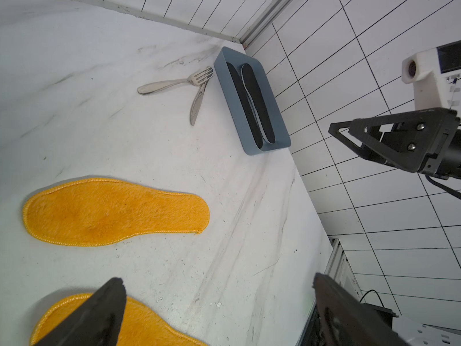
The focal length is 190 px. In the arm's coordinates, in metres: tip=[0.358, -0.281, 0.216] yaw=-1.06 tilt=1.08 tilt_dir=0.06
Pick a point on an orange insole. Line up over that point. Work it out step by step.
Orange insole: at (94, 212)
Spot straight below the gripper: (108, 277)
Error right in the picture ≈ -0.033 m
Error up in the picture ≈ 0.069 m
Picture right, in the arm's axes = (cos(yaw), sin(yaw)) = (cos(-1.06), sin(-1.06)) = (0.489, -0.872)
Picture up, in the arm's axes = (-sin(yaw), cos(yaw)) = (0.872, 0.489)
Move = error right × picture right + error up × picture up = -0.033 × (0.489, -0.872) + 0.069 × (0.872, 0.489) = (0.044, 0.063) m
New position = tip + move = (0.358, -0.281) + (0.044, 0.063) = (0.402, -0.218) m
Distance to move = √(0.044² + 0.063²) = 0.077 m
Already lined up (within 0.02 m)? 0.077 ≥ 0.02, so no
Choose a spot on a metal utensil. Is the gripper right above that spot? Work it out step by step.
Metal utensil: at (200, 77)
Spot straight below the gripper: (108, 277)
Error right in the picture ≈ 0.105 m
Error up in the picture ≈ 0.385 m
Picture right, in the arm's axes = (cos(yaw), sin(yaw)) = (cos(-1.06), sin(-1.06)) = (0.489, -0.872)
Picture up, in the arm's axes = (-sin(yaw), cos(yaw)) = (0.872, 0.489)
Move = error right × picture right + error up × picture up = 0.105 × (0.489, -0.872) + 0.385 × (0.872, 0.489) = (0.387, 0.097) m
New position = tip + move = (0.358, -0.281) + (0.387, 0.097) = (0.745, -0.184) m
Distance to move = √(0.387² + 0.097²) = 0.399 m
Lined up (within 0.02 m)? 0.399 ≥ 0.02, so no
